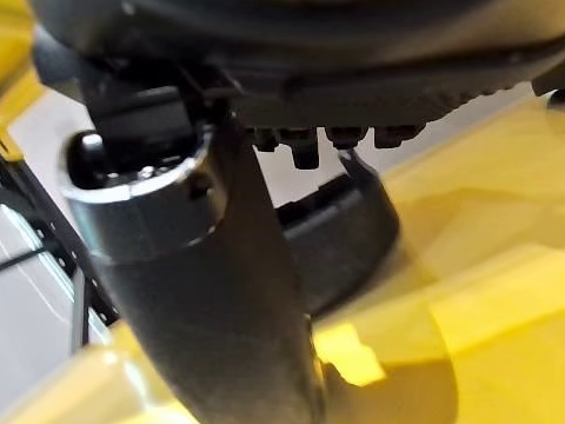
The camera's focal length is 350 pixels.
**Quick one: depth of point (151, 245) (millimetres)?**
The distance between the lens and point (151, 245) is 57 millimetres.

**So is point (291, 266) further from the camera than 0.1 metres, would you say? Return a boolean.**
False

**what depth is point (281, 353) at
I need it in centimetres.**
From where the picture was taken, point (281, 353) is about 7.1 centimetres away.

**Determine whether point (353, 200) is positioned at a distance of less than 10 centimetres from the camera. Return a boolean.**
False

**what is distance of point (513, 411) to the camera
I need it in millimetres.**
From the viewpoint of this photo, point (513, 411) is 81 millimetres away.

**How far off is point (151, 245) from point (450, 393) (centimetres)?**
The estimated distance from point (151, 245) to point (450, 393) is 8.9 centimetres.

